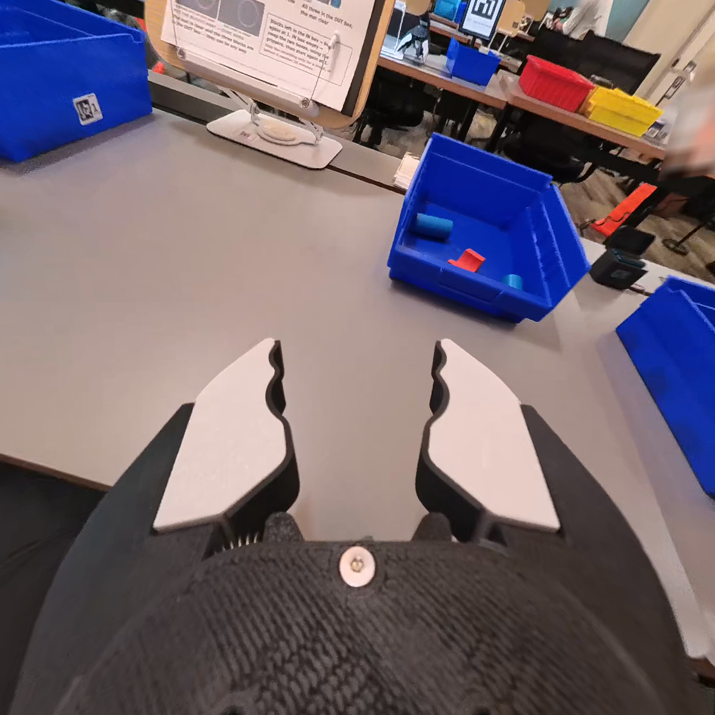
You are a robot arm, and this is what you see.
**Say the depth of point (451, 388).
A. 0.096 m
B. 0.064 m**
A.

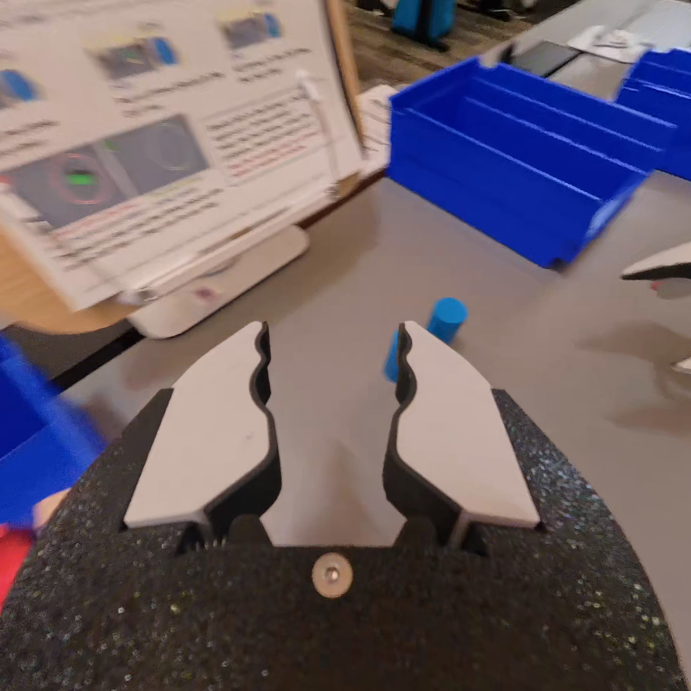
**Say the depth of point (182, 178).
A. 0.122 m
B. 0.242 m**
B.

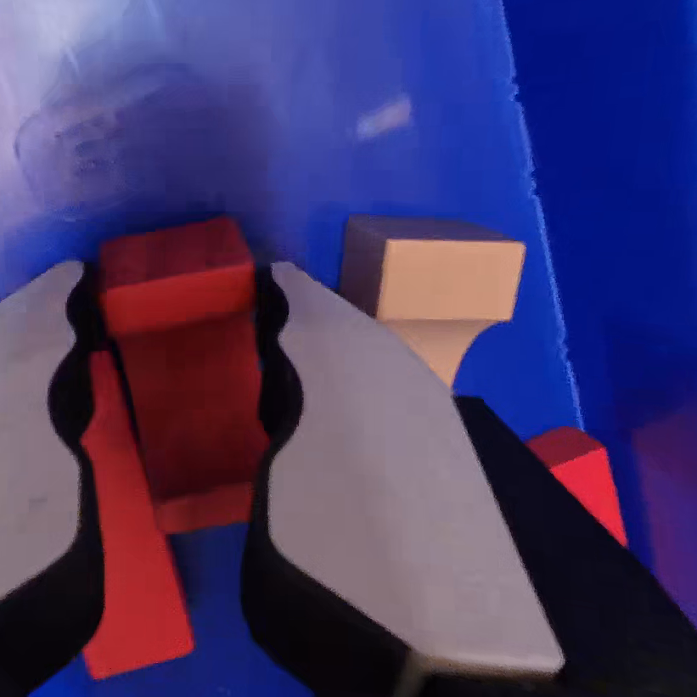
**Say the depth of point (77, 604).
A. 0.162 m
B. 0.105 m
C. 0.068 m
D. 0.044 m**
C.

